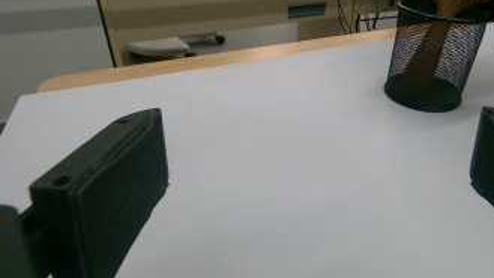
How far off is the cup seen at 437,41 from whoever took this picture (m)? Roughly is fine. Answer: About 0.30 m.
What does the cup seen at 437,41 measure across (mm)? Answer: About 76 mm.
